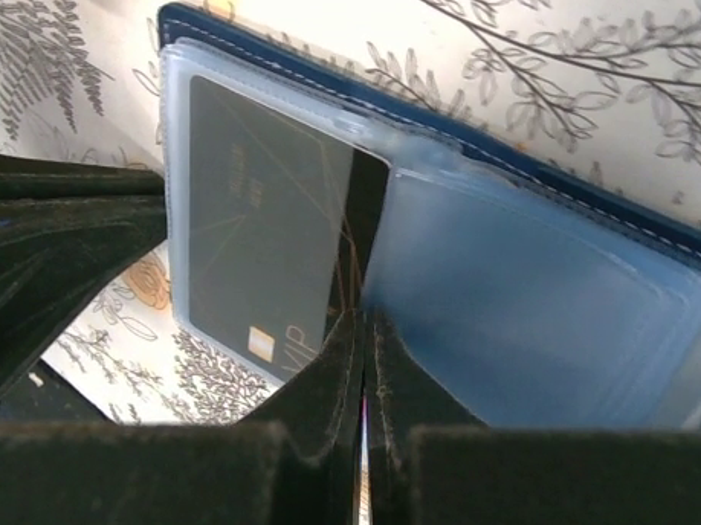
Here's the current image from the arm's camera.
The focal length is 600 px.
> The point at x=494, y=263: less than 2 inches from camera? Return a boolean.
False
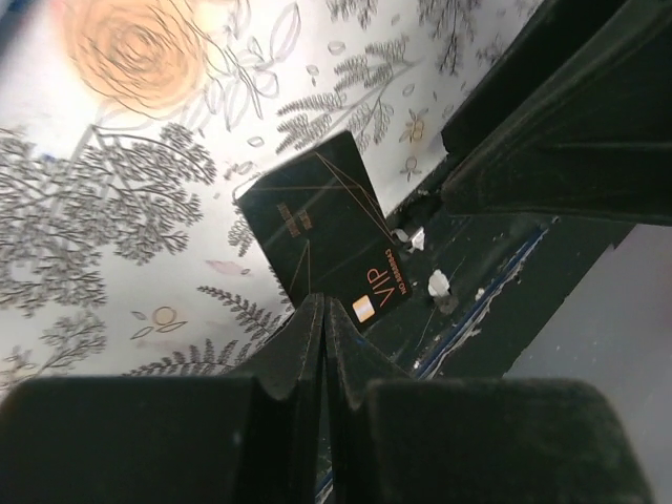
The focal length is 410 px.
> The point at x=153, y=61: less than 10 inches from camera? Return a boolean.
True
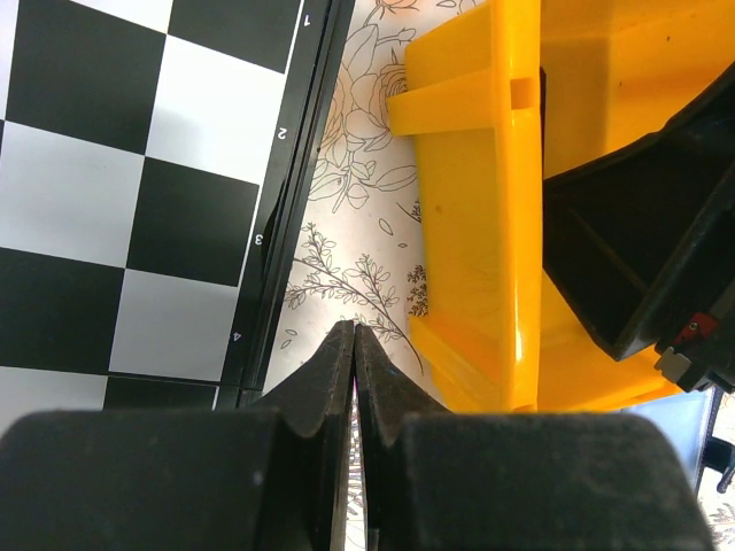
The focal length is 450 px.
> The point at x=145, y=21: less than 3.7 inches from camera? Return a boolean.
False
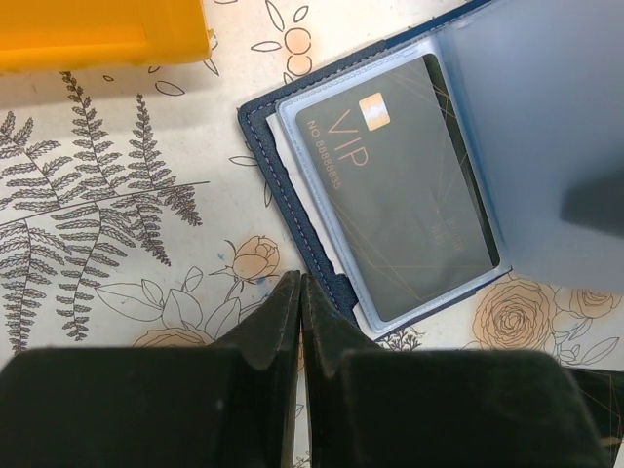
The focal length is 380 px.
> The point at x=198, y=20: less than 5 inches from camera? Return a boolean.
True
